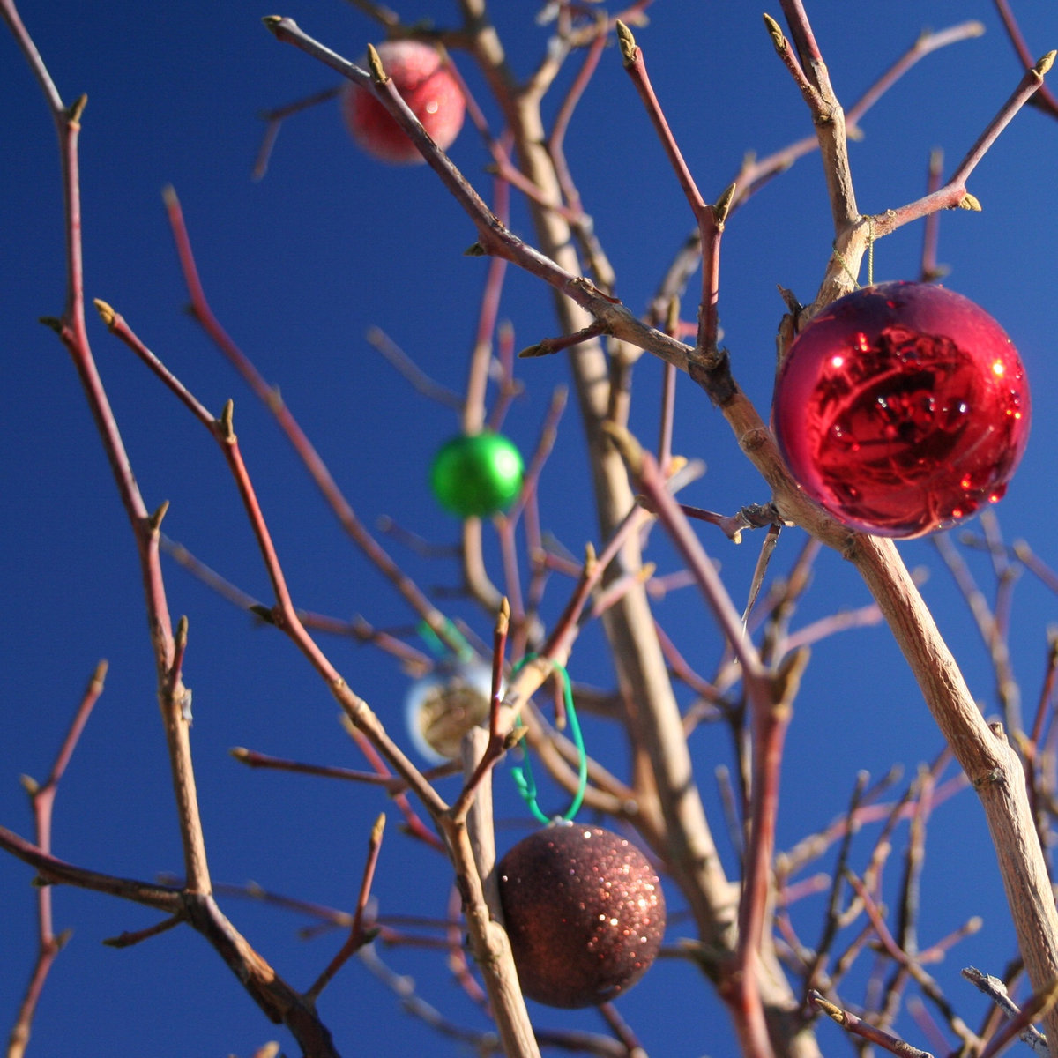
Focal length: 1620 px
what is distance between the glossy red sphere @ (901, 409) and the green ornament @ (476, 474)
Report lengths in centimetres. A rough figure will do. Roughly 47 centimetres in a straight line.
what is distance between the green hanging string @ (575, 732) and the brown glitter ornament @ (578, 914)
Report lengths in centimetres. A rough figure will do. Roughly 8 centimetres in a straight line.
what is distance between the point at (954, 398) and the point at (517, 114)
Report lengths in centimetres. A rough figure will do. Roughly 56 centimetres in a straight line.
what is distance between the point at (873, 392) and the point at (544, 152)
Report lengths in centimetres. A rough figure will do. Roughly 55 centimetres in a straight line.
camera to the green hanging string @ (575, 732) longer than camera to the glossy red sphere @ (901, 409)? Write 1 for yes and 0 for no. 1
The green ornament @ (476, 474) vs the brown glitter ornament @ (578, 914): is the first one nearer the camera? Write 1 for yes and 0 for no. 0
